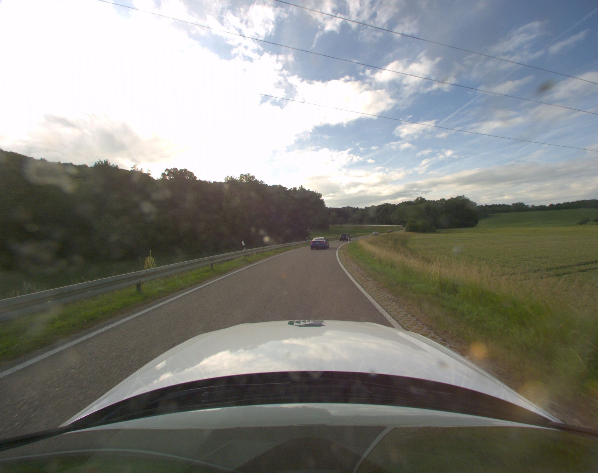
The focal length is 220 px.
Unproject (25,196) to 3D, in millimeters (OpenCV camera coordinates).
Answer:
(-69000, -9541, 55658)

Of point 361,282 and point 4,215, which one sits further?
point 4,215

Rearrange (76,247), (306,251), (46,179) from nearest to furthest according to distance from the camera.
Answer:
1. (306,251)
2. (76,247)
3. (46,179)

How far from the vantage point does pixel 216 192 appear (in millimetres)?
70311

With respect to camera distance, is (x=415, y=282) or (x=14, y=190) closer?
(x=415, y=282)

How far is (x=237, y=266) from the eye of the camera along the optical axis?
1158 cm

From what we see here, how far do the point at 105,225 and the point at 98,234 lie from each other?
2.33 metres

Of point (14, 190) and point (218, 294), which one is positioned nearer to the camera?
point (218, 294)

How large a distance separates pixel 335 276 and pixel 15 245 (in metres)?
70.8

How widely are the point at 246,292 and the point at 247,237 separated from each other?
6715cm

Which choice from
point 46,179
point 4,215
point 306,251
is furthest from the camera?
point 46,179

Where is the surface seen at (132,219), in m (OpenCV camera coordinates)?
(-43.99, -3.97, 57.54)

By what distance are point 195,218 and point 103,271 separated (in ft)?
78.3

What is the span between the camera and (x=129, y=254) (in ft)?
178

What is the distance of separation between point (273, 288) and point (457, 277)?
5.39m

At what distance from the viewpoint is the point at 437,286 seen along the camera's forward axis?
22.1ft

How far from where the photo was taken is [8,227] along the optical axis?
143ft

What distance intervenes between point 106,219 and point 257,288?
207 feet

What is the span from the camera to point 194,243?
6254 centimetres

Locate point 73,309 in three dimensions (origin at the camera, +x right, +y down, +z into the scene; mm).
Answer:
(-4870, 1549, 4745)

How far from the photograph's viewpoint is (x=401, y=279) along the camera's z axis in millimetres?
7497

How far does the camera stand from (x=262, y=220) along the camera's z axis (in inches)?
2762

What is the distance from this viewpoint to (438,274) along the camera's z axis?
24.1 ft
